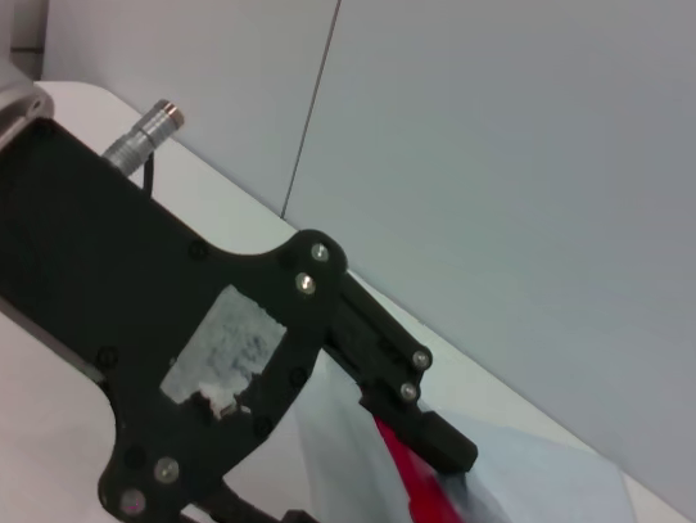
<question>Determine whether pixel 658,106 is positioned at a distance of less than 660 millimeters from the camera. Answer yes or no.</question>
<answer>Yes.</answer>
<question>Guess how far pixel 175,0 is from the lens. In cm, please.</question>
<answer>Approximately 68.8 centimeters.</answer>
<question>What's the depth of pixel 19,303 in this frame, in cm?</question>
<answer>Approximately 17.5 centimeters.</answer>
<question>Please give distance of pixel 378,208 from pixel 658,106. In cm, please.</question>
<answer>Approximately 21.2 centimeters.</answer>
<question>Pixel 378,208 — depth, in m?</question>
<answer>Approximately 0.564 meters.</answer>
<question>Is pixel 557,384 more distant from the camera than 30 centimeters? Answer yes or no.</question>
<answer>Yes.</answer>
